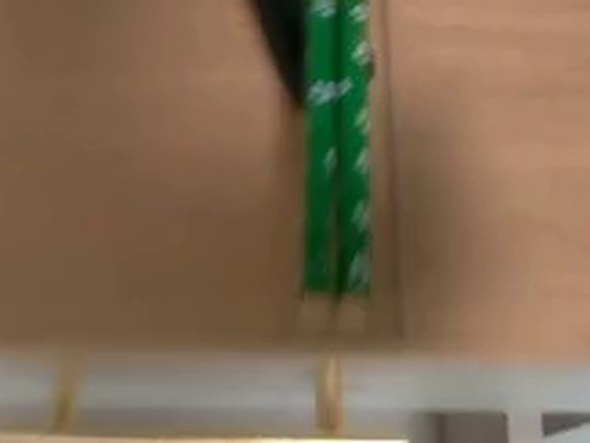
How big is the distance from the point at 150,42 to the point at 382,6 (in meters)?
0.058

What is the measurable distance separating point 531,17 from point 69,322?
0.134 metres

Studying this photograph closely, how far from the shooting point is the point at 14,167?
0.201 metres

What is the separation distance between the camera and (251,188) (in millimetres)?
204

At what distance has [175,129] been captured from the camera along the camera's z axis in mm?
208

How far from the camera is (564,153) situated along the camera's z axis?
8.38 inches

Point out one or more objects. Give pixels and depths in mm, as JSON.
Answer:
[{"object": "chopsticks", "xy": [330, 93], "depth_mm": 199}]

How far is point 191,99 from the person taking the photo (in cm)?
21.1

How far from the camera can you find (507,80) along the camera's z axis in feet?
0.720

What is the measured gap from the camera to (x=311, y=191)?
0.189m

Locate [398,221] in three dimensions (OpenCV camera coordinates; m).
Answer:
(0.023, 0.000, 0.205)

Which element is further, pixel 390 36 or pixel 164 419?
pixel 164 419

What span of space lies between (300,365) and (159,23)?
9.0cm

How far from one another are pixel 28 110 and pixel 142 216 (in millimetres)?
38

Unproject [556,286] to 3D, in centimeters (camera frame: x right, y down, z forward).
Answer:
(5.7, 1.4, 20.2)

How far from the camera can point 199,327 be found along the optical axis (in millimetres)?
193
